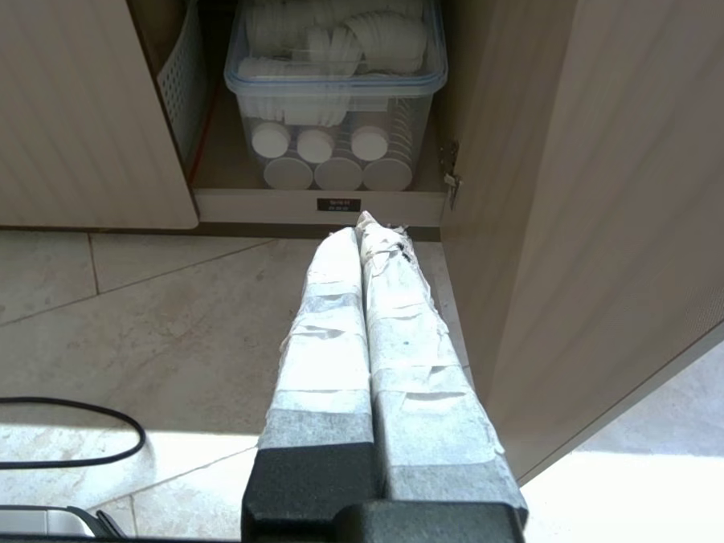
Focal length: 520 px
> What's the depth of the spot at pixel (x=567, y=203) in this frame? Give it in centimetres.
45.1cm
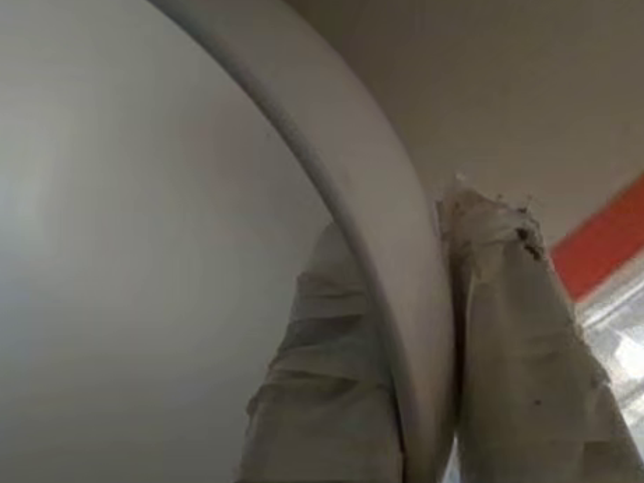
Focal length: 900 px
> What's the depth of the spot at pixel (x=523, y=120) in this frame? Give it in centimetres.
15.3cm
